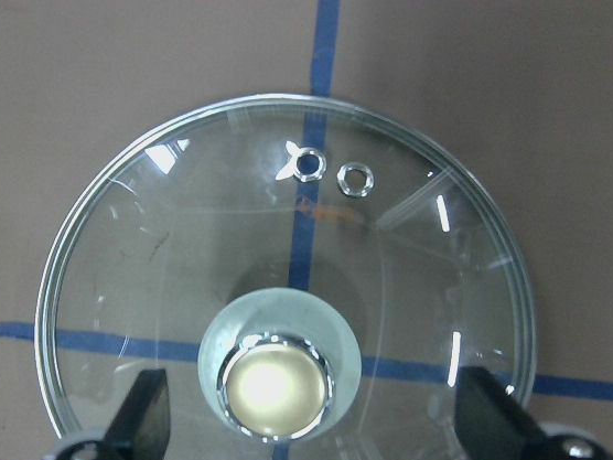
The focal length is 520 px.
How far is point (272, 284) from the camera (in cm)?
25.0
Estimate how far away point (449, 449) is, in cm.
25.8
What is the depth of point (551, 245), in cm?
24.2
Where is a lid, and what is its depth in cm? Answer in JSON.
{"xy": [289, 253], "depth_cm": 24.8}
